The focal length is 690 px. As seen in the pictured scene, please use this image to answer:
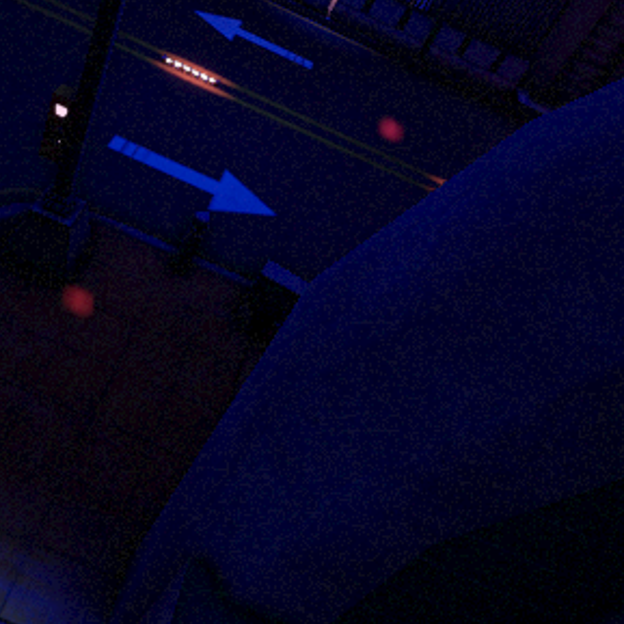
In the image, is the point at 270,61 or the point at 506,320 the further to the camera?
the point at 270,61

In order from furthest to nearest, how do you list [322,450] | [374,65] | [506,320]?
[374,65], [322,450], [506,320]

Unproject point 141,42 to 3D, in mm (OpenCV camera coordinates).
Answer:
(-3406, -5403, 12871)

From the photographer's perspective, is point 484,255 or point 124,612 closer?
point 484,255

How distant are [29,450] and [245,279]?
3.83 metres

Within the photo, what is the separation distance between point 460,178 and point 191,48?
1169cm

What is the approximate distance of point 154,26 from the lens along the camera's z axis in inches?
529

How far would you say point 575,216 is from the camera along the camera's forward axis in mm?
2558

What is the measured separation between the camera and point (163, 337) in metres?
8.60

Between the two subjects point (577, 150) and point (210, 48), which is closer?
point (577, 150)

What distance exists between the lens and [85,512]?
6.97m

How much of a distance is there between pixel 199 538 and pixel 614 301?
114 inches

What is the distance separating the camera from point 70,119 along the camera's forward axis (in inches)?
277

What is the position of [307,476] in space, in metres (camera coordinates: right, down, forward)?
(-0.04, 0.73, 3.39)

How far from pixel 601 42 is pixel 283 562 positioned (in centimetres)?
1807

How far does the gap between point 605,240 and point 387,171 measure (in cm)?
1149

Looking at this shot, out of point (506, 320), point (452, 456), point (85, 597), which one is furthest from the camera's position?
point (85, 597)

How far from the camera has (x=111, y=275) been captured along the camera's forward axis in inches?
347

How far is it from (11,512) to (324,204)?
7.28m

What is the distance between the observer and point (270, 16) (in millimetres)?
15939

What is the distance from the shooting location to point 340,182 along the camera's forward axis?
41.6ft

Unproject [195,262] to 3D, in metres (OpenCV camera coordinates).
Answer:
(-1.66, -0.75, 9.61)

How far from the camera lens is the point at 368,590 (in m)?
3.82
